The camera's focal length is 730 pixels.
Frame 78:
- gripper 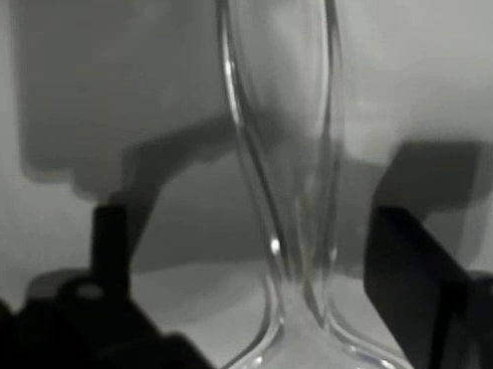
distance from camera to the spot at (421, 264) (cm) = 15
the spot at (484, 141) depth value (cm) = 17
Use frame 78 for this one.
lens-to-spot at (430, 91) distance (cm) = 16
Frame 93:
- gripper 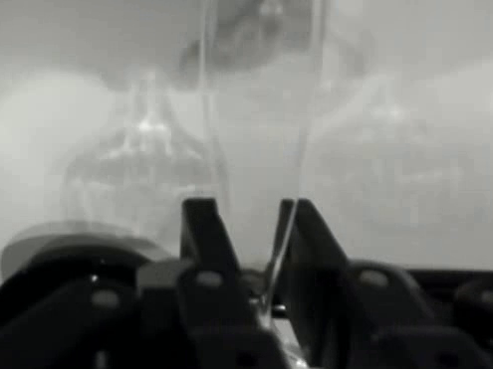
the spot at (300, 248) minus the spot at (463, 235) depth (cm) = -14
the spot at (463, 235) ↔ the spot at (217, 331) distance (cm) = 20
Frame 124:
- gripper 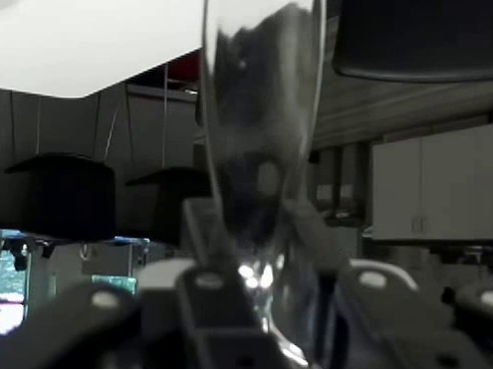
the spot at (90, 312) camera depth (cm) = 11
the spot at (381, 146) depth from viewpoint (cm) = 536
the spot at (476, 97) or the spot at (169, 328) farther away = spot at (476, 97)
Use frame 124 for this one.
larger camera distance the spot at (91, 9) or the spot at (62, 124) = spot at (62, 124)
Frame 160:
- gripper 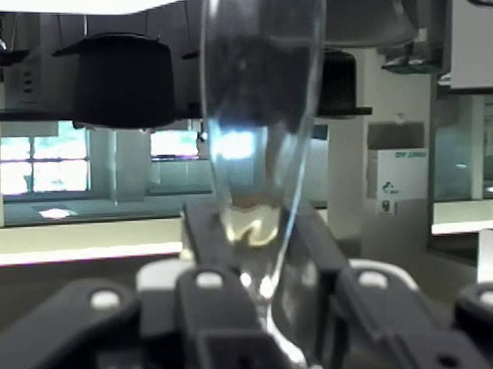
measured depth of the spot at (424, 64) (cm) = 539
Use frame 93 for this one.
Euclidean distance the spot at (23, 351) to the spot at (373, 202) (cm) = 19
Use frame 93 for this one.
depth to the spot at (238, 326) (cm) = 11
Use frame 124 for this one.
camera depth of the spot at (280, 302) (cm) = 16
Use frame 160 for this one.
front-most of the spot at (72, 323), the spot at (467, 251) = spot at (72, 323)
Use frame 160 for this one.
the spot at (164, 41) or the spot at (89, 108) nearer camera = spot at (89, 108)
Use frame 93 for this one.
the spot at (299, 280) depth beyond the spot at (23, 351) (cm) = 4
